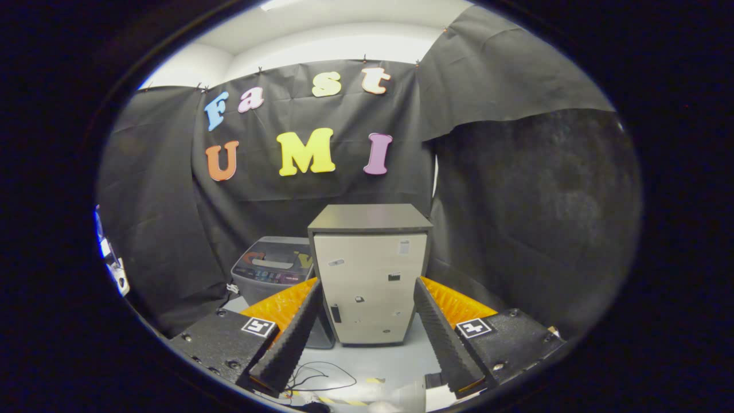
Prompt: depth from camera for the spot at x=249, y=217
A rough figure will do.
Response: Depth: 109 centimetres.

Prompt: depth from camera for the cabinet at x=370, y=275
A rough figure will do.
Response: Depth: 59 centimetres.

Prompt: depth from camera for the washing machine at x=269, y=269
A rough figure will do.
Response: Depth: 64 centimetres.

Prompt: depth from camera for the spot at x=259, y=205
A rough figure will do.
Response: Depth: 107 centimetres.

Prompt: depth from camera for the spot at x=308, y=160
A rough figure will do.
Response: Depth: 103 centimetres.

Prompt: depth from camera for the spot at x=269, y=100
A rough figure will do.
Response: Depth: 87 centimetres.

